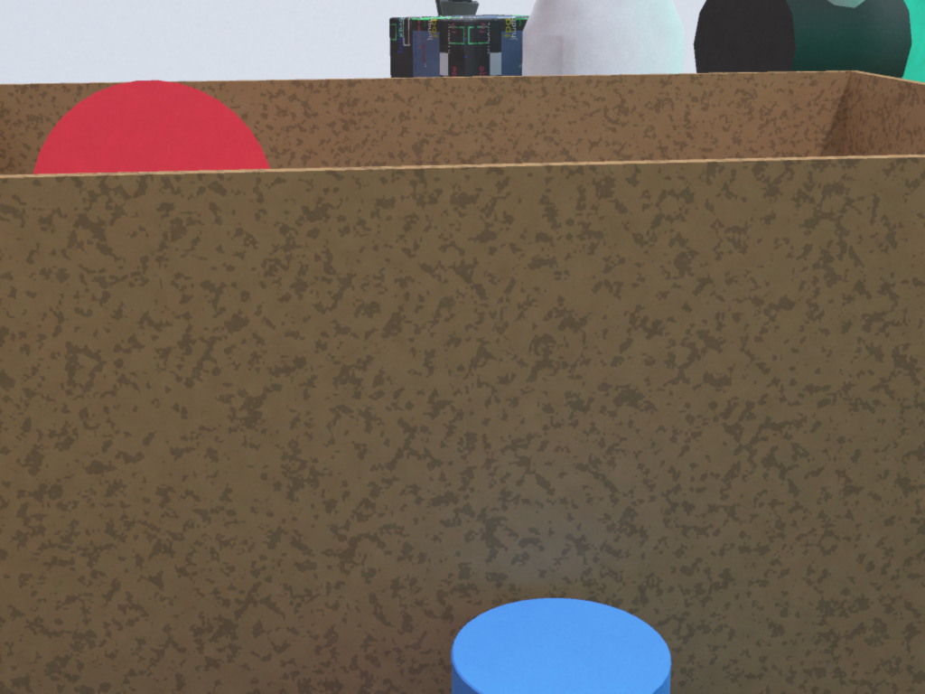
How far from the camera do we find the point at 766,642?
1.036 ft

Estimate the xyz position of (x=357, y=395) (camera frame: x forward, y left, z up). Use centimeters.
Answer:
(28.5, 2.5, -1.1)

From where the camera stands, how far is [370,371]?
11.16 inches

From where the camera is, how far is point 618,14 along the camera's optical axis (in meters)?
0.535

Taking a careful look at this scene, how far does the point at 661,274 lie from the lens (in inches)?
11.17

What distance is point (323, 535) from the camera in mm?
294

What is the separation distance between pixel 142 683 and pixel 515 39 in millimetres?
401

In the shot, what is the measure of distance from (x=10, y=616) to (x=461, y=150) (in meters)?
0.299

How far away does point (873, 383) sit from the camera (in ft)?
0.976

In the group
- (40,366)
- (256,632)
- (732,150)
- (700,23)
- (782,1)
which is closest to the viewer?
(40,366)

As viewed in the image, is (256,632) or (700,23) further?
(700,23)

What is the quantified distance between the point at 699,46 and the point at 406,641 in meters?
0.578

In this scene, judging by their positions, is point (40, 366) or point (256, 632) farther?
point (256, 632)

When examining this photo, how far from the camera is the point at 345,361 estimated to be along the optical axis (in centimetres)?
28.2

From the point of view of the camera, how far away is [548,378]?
0.288 meters

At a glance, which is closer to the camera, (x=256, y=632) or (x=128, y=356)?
(x=128, y=356)

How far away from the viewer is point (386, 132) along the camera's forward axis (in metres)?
0.521

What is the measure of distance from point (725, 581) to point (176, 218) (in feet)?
0.536

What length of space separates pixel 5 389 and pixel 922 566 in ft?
0.761

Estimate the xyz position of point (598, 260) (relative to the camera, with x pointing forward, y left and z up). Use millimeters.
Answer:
(281, -32, 20)

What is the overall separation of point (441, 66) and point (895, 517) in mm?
370

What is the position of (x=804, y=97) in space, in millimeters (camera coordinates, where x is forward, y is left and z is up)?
(535, -151, 111)

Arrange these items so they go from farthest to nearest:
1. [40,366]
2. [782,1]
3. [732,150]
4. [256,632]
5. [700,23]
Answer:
[700,23], [782,1], [732,150], [256,632], [40,366]
